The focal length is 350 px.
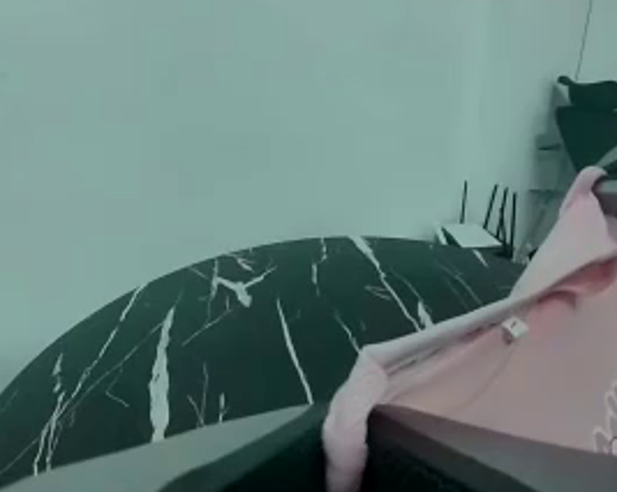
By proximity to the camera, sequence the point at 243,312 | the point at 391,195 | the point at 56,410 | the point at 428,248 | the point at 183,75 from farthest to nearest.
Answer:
1. the point at 391,195
2. the point at 183,75
3. the point at 428,248
4. the point at 243,312
5. the point at 56,410

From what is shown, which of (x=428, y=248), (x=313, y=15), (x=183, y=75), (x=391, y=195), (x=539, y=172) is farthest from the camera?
(x=539, y=172)

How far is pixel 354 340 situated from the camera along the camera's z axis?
1.263 feet

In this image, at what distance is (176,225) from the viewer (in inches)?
29.96

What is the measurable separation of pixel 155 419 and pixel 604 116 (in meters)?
1.684

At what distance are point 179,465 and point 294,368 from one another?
29.2 cm

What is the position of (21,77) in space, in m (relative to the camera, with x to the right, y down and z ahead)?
(-0.511, -0.292, 0.489)

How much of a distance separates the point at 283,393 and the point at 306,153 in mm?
653

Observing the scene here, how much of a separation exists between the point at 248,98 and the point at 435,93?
62.1cm

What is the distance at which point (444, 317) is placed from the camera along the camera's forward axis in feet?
1.335

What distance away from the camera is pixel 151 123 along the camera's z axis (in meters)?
0.645

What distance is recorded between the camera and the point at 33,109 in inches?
20.54

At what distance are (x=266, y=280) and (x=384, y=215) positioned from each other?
27.36 inches

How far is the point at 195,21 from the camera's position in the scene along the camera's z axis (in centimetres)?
60.2

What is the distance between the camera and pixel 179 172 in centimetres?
71.6

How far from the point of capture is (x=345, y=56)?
2.617 feet

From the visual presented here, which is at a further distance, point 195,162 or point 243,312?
point 195,162

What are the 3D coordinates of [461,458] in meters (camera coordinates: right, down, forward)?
(0.036, 0.051, 0.072)

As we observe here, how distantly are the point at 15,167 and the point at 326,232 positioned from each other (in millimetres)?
762

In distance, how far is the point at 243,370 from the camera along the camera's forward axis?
35.3cm

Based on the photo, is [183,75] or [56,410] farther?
[183,75]

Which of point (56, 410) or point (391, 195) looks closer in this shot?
point (56, 410)

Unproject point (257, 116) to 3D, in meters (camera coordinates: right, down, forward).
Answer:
(-0.116, -0.291, 0.756)
